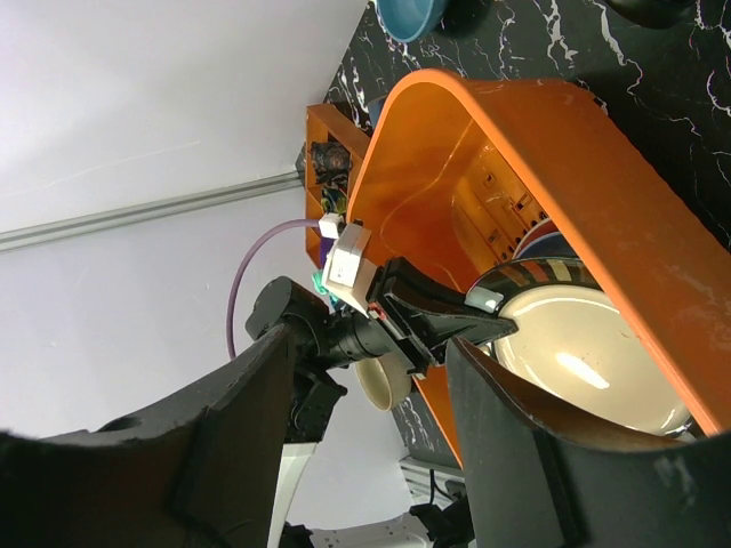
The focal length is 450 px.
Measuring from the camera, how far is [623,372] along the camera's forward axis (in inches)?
13.75

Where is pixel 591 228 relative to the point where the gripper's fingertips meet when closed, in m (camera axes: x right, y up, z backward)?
(0.133, 0.049, -0.114)

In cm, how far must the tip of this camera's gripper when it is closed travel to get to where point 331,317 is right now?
30.5

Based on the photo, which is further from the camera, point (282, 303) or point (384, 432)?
point (384, 432)

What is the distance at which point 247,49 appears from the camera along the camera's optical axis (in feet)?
2.086

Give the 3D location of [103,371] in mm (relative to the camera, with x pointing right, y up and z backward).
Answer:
(-530, -184, -881)

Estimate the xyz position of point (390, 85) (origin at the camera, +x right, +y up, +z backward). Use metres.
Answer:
(0.029, 0.283, -0.649)

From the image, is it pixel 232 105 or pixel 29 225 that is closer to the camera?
pixel 232 105

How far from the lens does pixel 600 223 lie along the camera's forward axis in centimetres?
27.1

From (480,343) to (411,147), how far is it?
7.93 inches

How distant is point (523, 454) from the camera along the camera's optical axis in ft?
0.233

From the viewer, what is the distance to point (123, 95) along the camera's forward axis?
2.050ft

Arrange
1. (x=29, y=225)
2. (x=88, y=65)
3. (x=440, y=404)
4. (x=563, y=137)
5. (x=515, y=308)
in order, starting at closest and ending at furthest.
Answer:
(x=563, y=137) → (x=515, y=308) → (x=440, y=404) → (x=88, y=65) → (x=29, y=225)

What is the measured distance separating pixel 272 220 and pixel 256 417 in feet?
3.331

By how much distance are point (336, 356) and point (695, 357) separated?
30.4 centimetres

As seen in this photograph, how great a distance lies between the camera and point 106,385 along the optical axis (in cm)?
87.9

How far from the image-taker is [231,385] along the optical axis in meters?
0.093

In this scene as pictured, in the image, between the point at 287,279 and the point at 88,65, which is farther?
the point at 88,65

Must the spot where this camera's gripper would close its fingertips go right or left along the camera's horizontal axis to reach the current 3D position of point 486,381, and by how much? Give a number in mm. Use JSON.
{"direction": "right", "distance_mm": 27}

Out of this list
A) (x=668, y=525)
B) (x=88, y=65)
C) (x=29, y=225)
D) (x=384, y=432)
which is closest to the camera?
(x=668, y=525)

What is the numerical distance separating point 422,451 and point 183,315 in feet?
1.913

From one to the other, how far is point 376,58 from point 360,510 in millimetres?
910

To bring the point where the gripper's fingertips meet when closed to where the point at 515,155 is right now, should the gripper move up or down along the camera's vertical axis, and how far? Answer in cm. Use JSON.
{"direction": "up", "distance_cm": 9.6}

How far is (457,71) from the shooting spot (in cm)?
53.0

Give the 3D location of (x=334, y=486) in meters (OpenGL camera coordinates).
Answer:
(-0.079, -0.460, -0.984)

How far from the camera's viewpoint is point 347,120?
781 millimetres

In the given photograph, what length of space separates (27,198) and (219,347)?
1.453ft
